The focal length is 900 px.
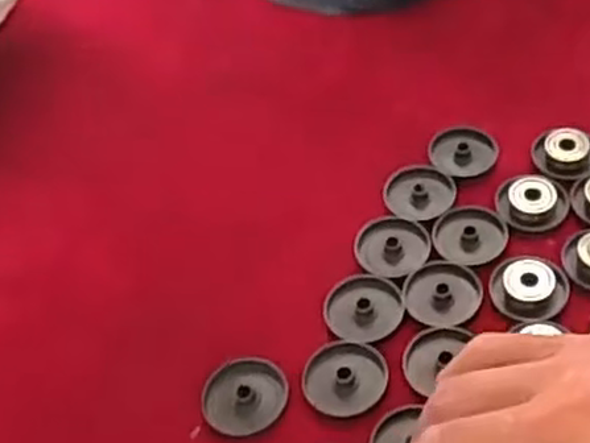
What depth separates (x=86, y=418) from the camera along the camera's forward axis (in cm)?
38.3

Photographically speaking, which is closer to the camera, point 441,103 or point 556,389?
point 556,389

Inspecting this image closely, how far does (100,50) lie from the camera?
0.519 metres

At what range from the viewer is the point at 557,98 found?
0.454 m

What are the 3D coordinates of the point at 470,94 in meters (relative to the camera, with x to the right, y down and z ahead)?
(0.091, -0.066, 0.457)

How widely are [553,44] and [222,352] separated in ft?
0.823

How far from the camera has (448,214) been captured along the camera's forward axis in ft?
1.340

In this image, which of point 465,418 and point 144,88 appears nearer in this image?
point 465,418

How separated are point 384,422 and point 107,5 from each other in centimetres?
32.0

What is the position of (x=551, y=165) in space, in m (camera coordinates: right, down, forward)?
(0.123, -0.027, 0.419)

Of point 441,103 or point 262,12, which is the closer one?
point 441,103

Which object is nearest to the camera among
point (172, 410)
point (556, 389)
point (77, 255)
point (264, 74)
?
point (556, 389)

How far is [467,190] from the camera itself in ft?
1.375

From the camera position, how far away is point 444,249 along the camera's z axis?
0.397 meters

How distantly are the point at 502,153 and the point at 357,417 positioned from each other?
0.158 m

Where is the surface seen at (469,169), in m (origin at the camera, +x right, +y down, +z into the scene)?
(0.084, -0.025, 0.427)

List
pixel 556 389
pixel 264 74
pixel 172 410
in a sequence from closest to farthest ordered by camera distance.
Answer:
pixel 556 389, pixel 172 410, pixel 264 74

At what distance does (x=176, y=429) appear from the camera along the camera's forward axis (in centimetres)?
37.1

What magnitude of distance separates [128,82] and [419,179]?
175mm

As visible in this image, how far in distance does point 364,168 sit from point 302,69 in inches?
3.14

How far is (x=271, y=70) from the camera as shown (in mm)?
489

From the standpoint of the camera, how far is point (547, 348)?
297mm

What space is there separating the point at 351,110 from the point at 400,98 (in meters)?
0.026
